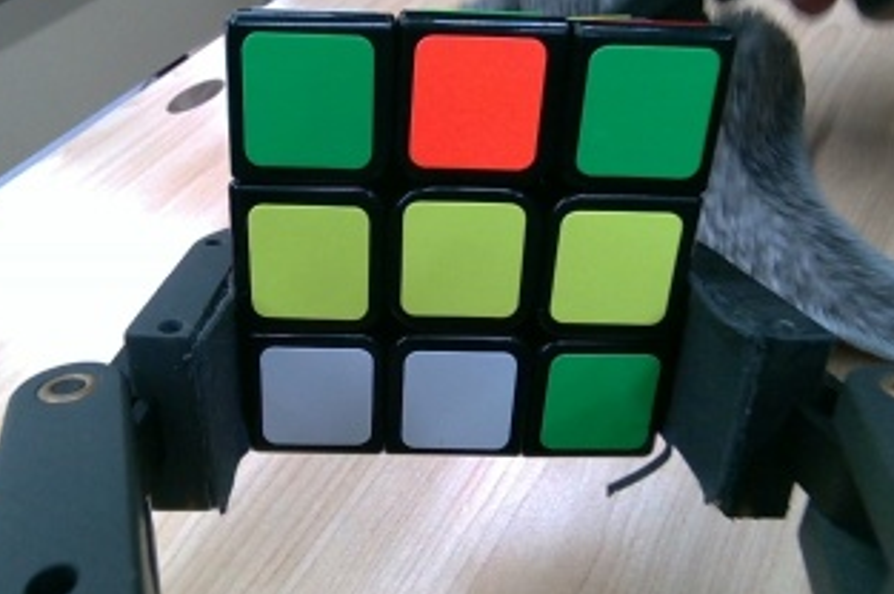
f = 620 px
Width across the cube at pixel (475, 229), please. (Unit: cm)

6.1

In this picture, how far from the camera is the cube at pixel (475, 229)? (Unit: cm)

8.2

